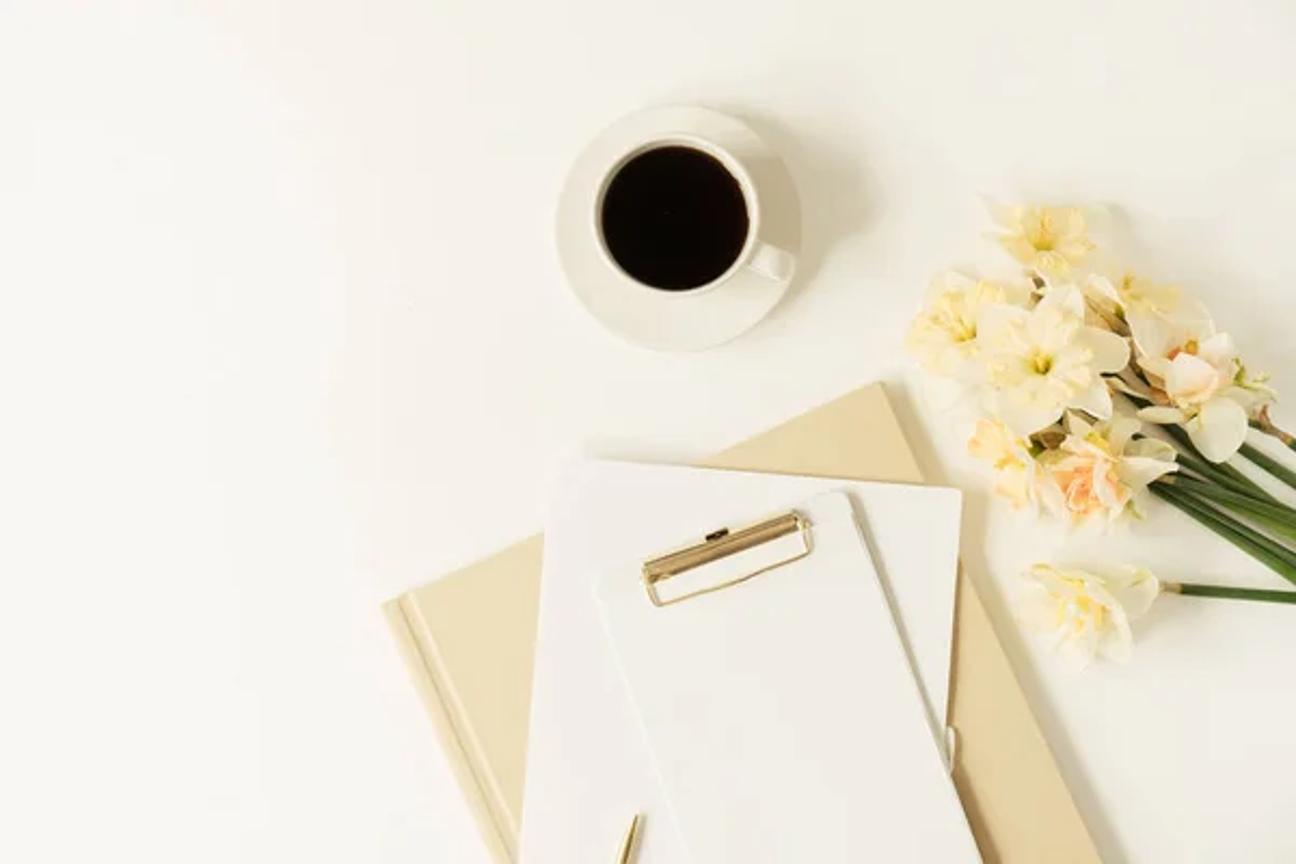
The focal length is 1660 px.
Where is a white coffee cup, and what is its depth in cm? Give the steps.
Pixel: (752, 240)
Opposite edges: (603, 176), (795, 266)
Size in pixels = √((795 − 603)² + (266 − 176)²) = 212 px
Real size ≈ 11.5 cm
Depth = focal length × real size / size in pixels = 1660 × 11.5 / 212 = 90.0 cm
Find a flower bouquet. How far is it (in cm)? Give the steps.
Pixel: (1107, 417)
Opposite edges: (994, 206), (1245, 599)
Size in pixels = √((1245 − 994)² + (599 − 206)²) = 466 px
Real size ≈ 25.1 cm
Depth = focal length × real size / size in pixels = 1660 × 25.1 / 466 = 89.4 cm
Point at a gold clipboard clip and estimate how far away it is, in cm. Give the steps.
Pixel: (720, 551)
Opposite edges: (644, 584), (808, 525)
Size in pixels = √((808 − 644)² + (584 − 525)²) = 174 px
Real size ≈ 10.0 cm
Depth = focal length × real size / size in pixels = 1660 × 10.0 / 174 = 95.4 cm
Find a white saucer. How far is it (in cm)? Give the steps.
Pixel: (668, 307)
Opposite edges: (649, 346), (705, 109)
Size in pixels = √((705 − 649)² + (346 − 109)²) = 244 px
Real size ≈ 13.9 cm
Depth = focal length × real size / size in pixels = 1660 × 13.9 / 244 = 94.6 cm
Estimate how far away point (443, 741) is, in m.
0.964
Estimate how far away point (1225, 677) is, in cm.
97.3
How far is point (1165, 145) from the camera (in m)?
0.971
